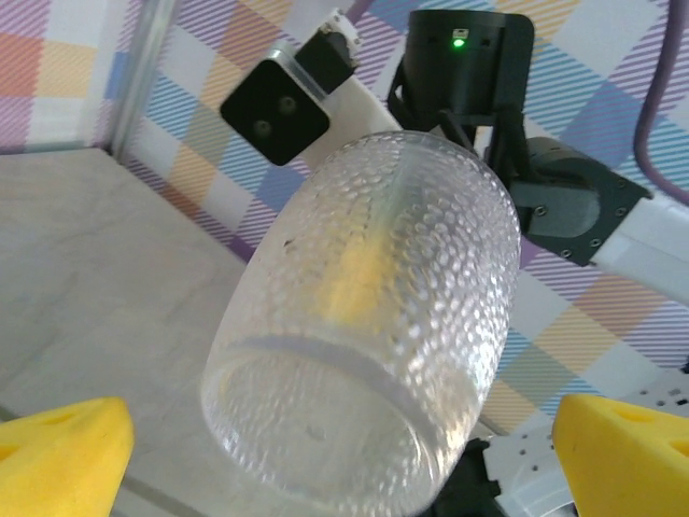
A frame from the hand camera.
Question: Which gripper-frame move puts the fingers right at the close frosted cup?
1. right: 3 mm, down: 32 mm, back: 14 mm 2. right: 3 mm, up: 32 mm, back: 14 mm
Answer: 2

